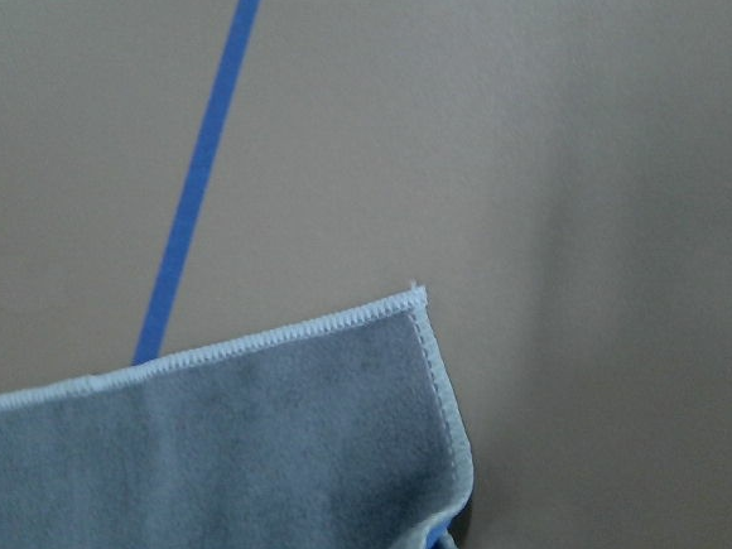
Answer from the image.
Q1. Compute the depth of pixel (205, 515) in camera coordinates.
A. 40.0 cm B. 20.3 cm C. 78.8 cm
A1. B

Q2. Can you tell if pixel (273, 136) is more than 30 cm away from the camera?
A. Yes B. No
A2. B

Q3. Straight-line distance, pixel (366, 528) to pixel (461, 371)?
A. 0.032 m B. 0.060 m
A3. B

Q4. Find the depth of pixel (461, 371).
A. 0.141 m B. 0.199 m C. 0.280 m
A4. B

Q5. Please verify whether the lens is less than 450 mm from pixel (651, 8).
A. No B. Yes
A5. B

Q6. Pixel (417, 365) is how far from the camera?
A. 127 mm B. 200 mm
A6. B

